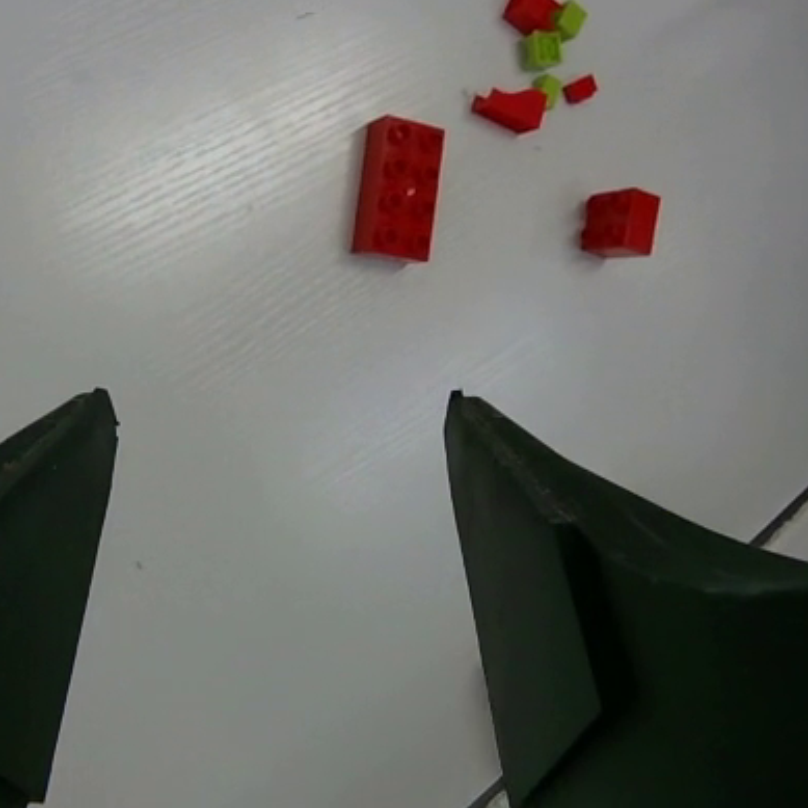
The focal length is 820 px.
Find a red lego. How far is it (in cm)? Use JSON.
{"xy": [404, 150], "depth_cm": 37.2}
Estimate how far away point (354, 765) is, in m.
0.386
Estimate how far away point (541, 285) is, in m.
0.425
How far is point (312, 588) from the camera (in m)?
0.377
